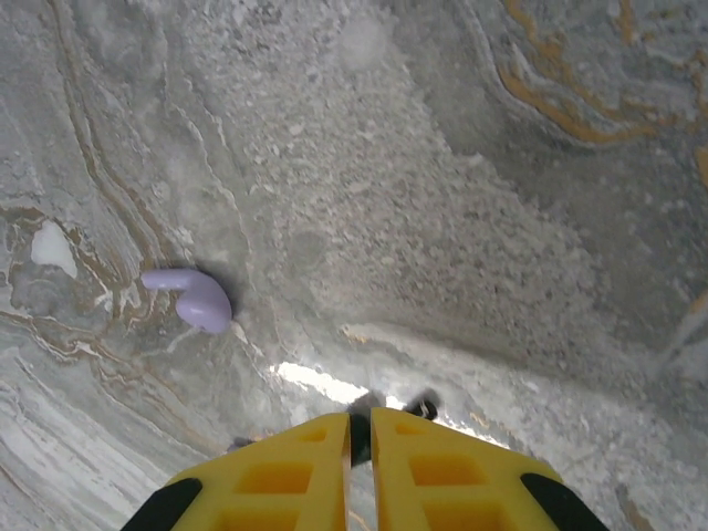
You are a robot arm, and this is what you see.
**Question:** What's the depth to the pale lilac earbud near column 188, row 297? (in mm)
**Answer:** 123 mm.

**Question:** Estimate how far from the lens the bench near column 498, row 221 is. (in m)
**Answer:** 0.104 m from the camera.

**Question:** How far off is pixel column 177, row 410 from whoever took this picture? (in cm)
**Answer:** Somewhere near 14.8 cm.

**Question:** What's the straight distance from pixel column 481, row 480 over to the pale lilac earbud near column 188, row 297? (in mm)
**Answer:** Approximately 91 mm.

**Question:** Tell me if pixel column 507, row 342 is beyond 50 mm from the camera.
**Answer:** yep

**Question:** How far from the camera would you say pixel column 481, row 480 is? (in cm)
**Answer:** Approximately 6.6 cm.

